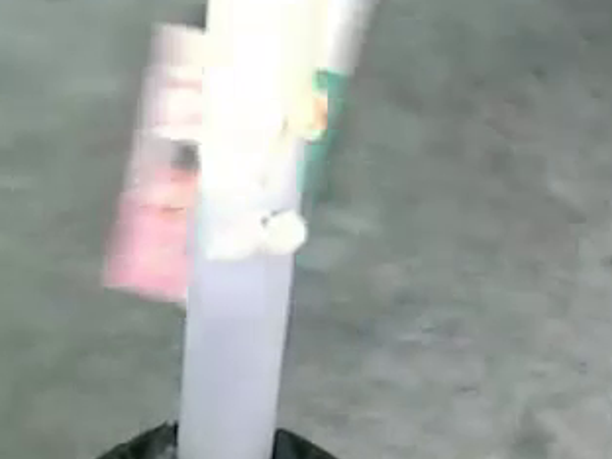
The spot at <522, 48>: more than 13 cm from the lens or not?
Yes
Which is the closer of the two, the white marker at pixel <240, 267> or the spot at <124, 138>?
The white marker at pixel <240, 267> is closest.
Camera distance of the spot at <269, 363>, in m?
Its depth is about 0.119 m.
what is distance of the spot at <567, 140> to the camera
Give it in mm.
Somewhere near 224 mm.
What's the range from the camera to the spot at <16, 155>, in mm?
That's 210 mm.
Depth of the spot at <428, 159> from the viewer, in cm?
Approximately 22.1 cm.
